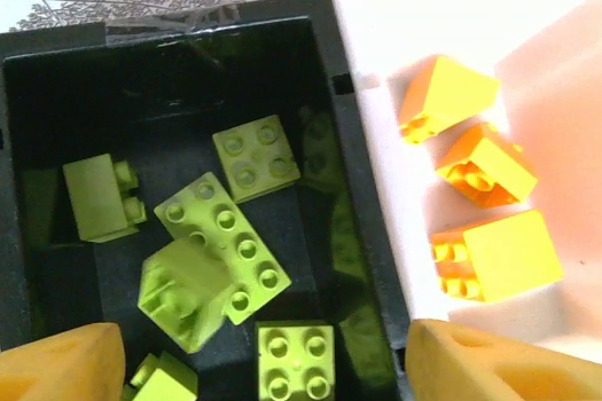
Q: Would turning the camera to the right make the studs-up green lego located at <202, 214> drift toward the edge of the frame?
A: yes
Q: With only leftward moves allowed in the camera's view, which of the studs-up green lego located at <202, 214> or the yellow lego located at <490, 260> should be moved to close the gap between them?
A: the yellow lego
